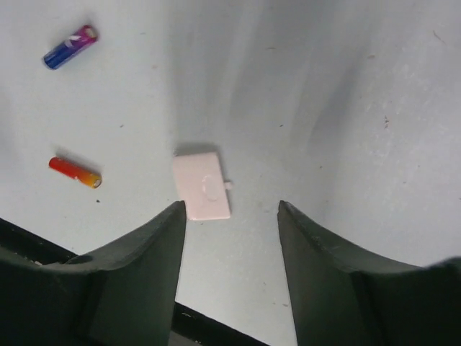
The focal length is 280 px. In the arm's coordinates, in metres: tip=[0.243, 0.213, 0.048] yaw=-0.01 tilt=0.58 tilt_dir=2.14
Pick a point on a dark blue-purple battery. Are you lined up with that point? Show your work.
Dark blue-purple battery: at (83, 37)
Spot straight below the gripper: (252, 178)
Offset right in the image: about -0.104 m
Offset up in the image: about 0.085 m
Image right, in the arm's axes = (cos(yaw), sin(yaw)) = (cos(-0.01), sin(-0.01)) = (1.000, -0.010)
Image up, in the arm's axes = (-sin(yaw), cos(yaw)) = (0.010, 1.000)
Move = offset right * image right + offset up * image up = -0.104 * (1.000, -0.010) + 0.085 * (0.010, 1.000) = (-0.103, 0.086) m
Target = tip + move = (0.243, 0.213) + (-0.103, 0.086) = (0.140, 0.299) m
Distance to move = sqrt((-0.103)^2 + 0.086^2) = 0.134 m
Lined up (within 0.02 m)? 0.134 >= 0.02, so no
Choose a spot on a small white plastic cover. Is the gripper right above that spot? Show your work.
Small white plastic cover: at (197, 173)
Spot straight below the gripper: (252, 178)
Offset right in the image: about -0.039 m
Offset up in the image: about 0.000 m
Image right, in the arm's axes = (cos(yaw), sin(yaw)) = (cos(-0.01), sin(-0.01)) = (1.000, -0.010)
Image up, in the arm's axes = (-sin(yaw), cos(yaw)) = (0.010, 1.000)
Move = offset right * image right + offset up * image up = -0.039 * (1.000, -0.010) + 0.000 * (0.010, 1.000) = (-0.039, 0.000) m
Target = tip + move = (0.243, 0.213) + (-0.039, 0.000) = (0.204, 0.213) m
Distance to move = sqrt((-0.039)^2 + 0.000^2) = 0.039 m
Lined up (within 0.02 m)? 0.039 >= 0.02, so no
